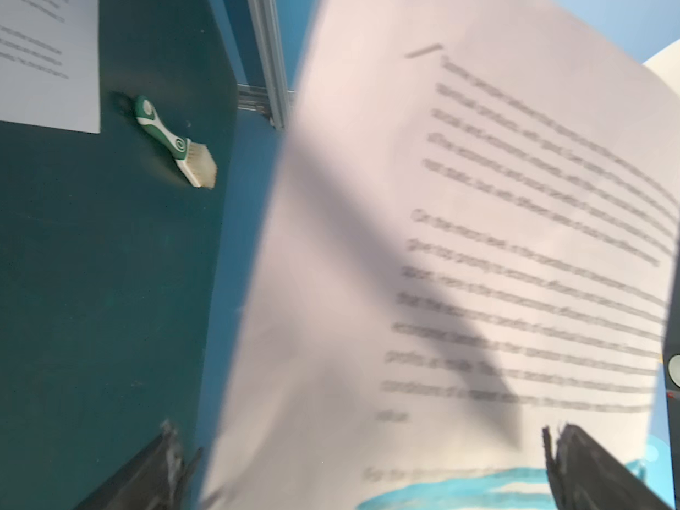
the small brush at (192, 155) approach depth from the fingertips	34 centimeters.
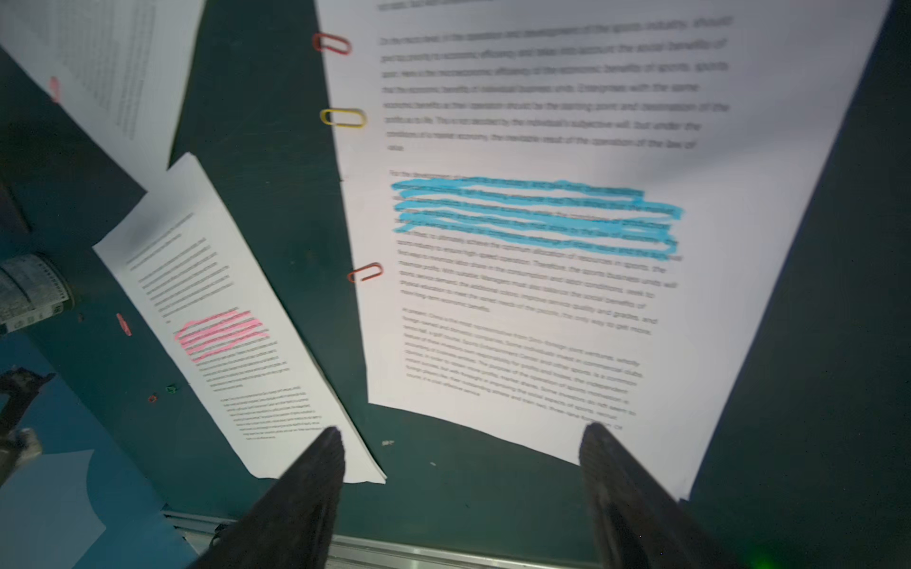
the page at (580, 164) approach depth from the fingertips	9 centimeters.
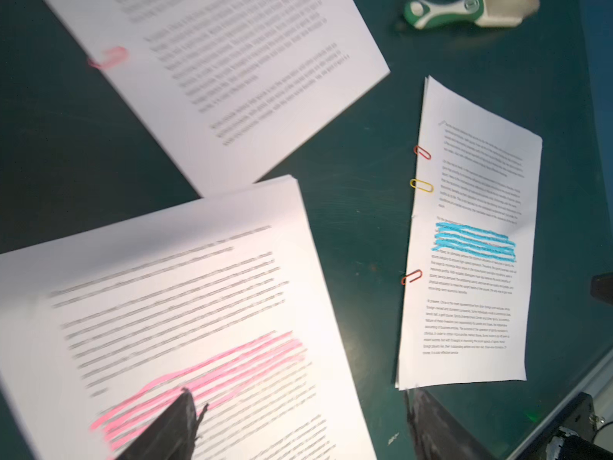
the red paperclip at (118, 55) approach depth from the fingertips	14 centimeters.
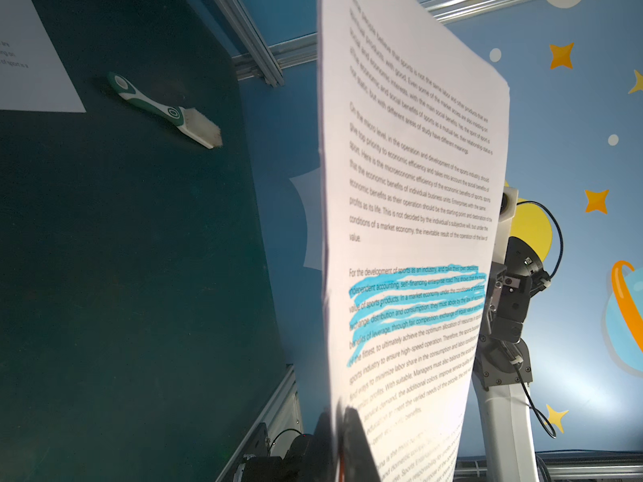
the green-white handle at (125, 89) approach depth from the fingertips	29 centimeters.
